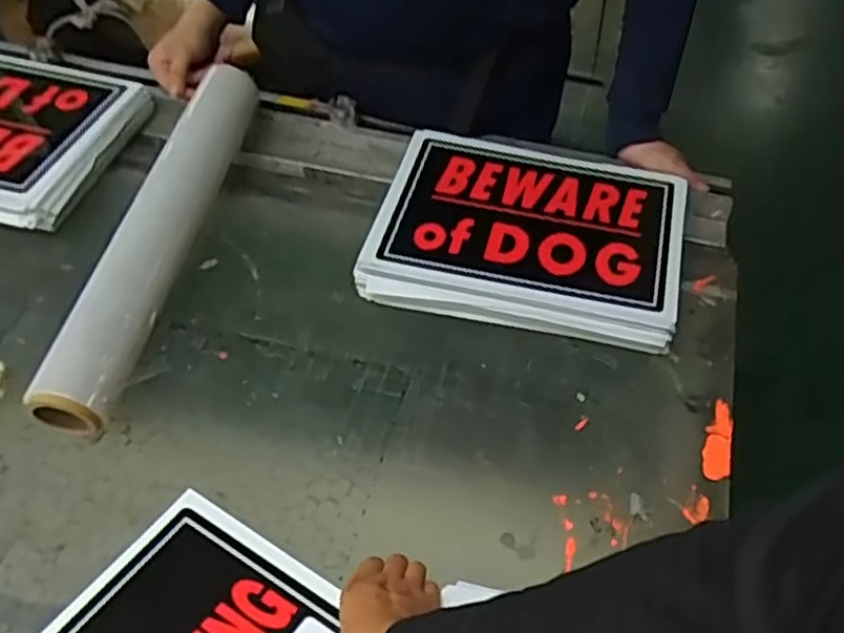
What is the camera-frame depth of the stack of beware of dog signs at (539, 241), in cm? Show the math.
Edges: (371, 224), (681, 278)
True span across the line of sight ~ 37.9 cm
Span in pixels = sqrt((681 - 371)**2 + (278 - 224)**2) = 315 px
Focal length ~ 730 px
Distance from the camera = focal length * true span / span in pixels = 730 * 37.9 / 315 = 87.8 cm
